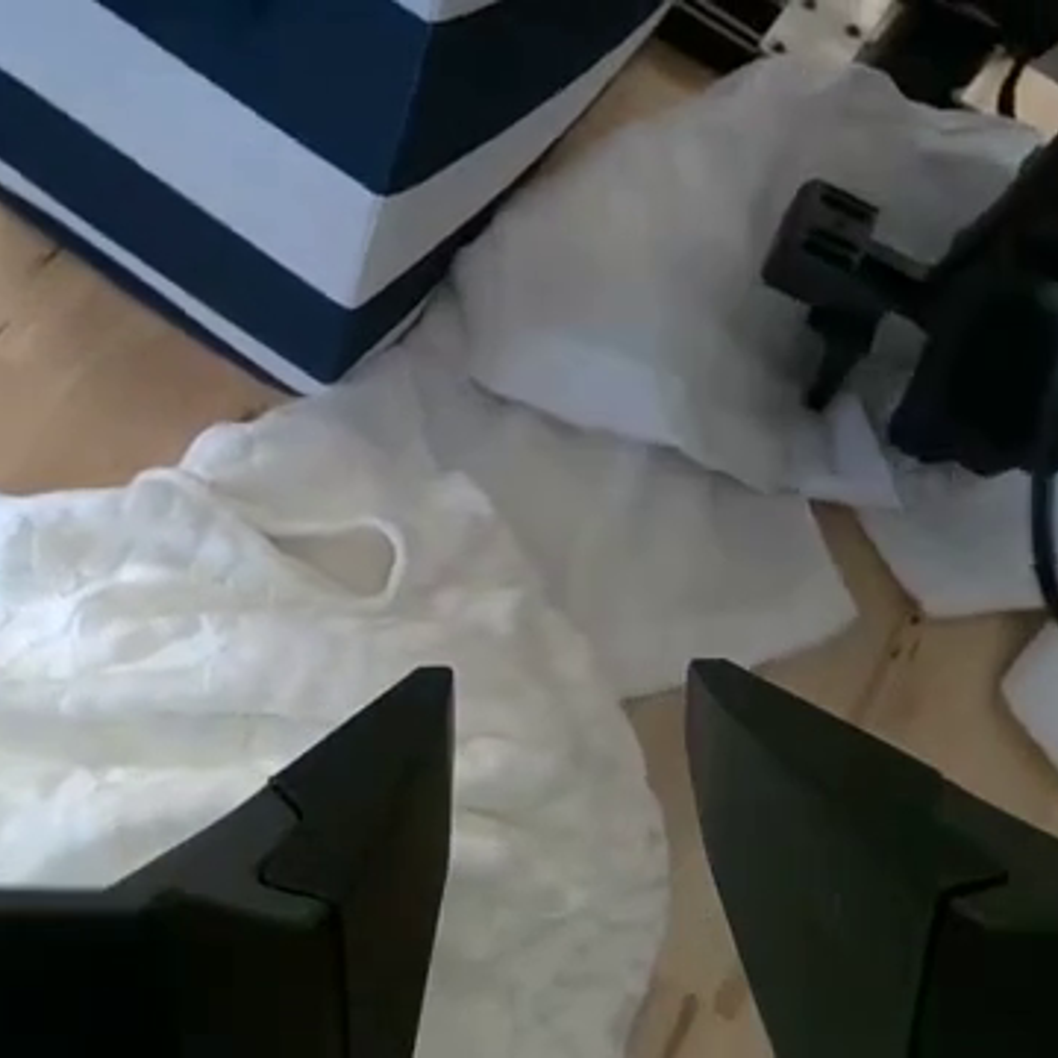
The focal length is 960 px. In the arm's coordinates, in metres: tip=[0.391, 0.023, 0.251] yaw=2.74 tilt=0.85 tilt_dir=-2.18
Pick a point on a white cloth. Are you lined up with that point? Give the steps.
White cloth: pixel (145, 630)
Where the gripper would land, going straight down: (341, 918)
Offset right in the picture ≈ -0.069 m
Offset up in the picture ≈ 0.068 m
Picture right, in the arm's axes = (cos(yaw), sin(yaw)) = (cos(2.74), sin(2.74)) = (-0.920, 0.391)
Picture up, in the arm's axes = (-sin(yaw), cos(yaw)) = (-0.391, -0.920)
Move = offset right * picture right + offset up * picture up = -0.069 * (-0.920, 0.391) + 0.068 * (-0.391, -0.920) = (0.037, -0.090) m
Target = tip + move = (0.391, 0.023) + (0.037, -0.090) = (0.428, -0.067) m
Distance to move = sqrt(0.037^2 + (-0.090)^2) = 0.097 m
Lined up (within 0.02 m)? 0.097 >= 0.02, so no
